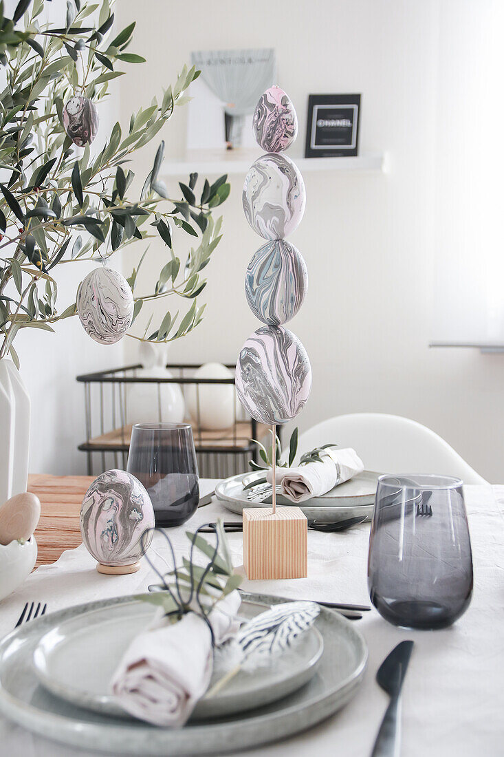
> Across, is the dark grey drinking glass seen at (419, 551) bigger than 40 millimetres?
Yes
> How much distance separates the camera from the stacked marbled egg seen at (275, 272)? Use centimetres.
Approximately 98.6 centimetres.
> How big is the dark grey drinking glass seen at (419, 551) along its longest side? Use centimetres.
close to 11.5 centimetres
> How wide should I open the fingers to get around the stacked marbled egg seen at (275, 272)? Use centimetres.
I'd say 5.5 centimetres.
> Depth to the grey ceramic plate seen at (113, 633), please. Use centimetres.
Looks like 74.6 centimetres.
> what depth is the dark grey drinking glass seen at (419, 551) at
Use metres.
Roughly 0.810 metres from the viewpoint.
